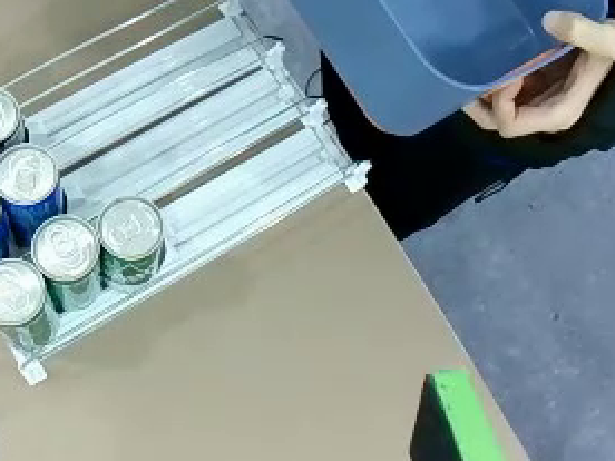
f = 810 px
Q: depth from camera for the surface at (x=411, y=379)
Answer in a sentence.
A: The picture puts the surface at (x=411, y=379) at a depth of 0.76 meters.
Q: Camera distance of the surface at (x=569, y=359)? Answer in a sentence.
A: The camera sees the surface at (x=569, y=359) at a depth of 1.84 meters.
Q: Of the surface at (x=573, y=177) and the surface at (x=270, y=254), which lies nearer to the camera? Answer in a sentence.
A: Comparing the surface at (x=573, y=177) with the surface at (x=270, y=254), the nearer to the camera is the surface at (x=270, y=254).
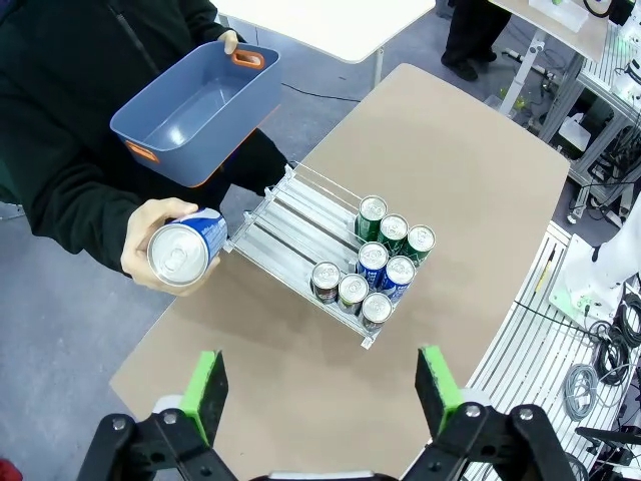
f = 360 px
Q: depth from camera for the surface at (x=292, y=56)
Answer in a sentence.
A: The picture puts the surface at (x=292, y=56) at a depth of 2.30 meters.
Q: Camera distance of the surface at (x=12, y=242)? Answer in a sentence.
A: The camera sees the surface at (x=12, y=242) at a depth of 1.78 meters.
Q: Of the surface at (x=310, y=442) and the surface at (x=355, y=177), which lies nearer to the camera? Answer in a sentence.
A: Comparing the surface at (x=310, y=442) with the surface at (x=355, y=177), the nearer to the camera is the surface at (x=310, y=442).
